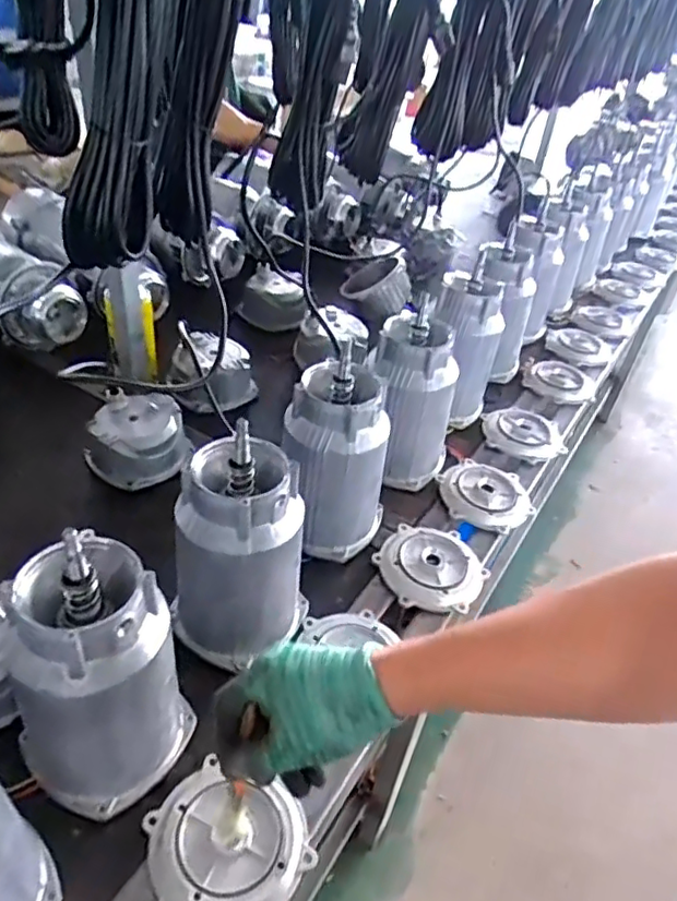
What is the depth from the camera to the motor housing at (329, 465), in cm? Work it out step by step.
Edges: (345, 341), (325, 561)
Physical span across the line of sight ≈ 26.0 cm
Span in the image = √((345 − 325)² + (561 − 341)²) = 221 px
Focal length ≈ 640 px
Depth = focal length × physical span / span in the image = 640 × 26.0 / 221 = 75.3 cm
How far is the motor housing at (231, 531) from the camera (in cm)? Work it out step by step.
Edges: (238, 420), (236, 673)
Physical span across the line of sight ≈ 24.6 cm
Span in the image = √((238 − 236)² + (673 − 420)²) = 253 px
Depth = focal length × physical span / span in the image = 640 × 24.6 / 253 = 62.2 cm
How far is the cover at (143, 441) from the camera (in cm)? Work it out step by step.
Edges: (83, 449), (190, 449)
Physical span across the line of sight ≈ 14.6 cm
Span in the image = 190 − 83 = 107 px
Depth = focal length × physical span / span in the image = 640 × 14.6 / 107 = 87.3 cm
